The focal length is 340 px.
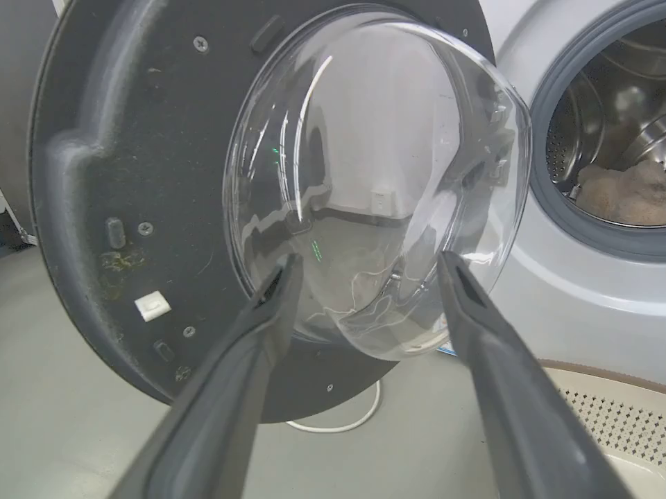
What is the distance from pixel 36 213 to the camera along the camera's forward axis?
181mm

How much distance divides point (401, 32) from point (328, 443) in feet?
2.097

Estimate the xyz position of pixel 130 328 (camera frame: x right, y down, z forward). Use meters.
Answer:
(-0.120, 0.047, 0.214)

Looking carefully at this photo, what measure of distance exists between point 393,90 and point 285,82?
0.253 ft

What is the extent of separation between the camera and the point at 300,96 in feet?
0.728

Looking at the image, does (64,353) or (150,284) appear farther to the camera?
(64,353)

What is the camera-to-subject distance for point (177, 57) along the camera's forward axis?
7.42 inches

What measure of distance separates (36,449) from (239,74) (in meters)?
0.886

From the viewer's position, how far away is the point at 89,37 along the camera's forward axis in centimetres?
17.2

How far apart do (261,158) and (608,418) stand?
634mm

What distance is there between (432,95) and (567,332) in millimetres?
487

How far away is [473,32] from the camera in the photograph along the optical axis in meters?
0.317

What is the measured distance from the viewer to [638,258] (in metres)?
0.427

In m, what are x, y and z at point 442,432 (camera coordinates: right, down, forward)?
(0.195, 0.330, 0.590)

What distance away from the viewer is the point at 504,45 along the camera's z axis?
39.9 cm

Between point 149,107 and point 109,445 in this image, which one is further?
point 109,445

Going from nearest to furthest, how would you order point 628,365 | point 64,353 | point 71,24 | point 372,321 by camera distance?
point 71,24 → point 372,321 → point 628,365 → point 64,353

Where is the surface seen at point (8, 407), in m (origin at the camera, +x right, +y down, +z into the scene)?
(-0.745, 0.364, 0.828)

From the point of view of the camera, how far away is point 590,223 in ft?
1.544

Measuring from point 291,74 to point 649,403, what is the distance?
2.085 ft

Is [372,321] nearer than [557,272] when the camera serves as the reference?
Yes

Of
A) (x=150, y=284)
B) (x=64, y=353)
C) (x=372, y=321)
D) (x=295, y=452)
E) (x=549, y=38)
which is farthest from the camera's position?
(x=64, y=353)

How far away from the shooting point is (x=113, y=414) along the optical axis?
2.493ft
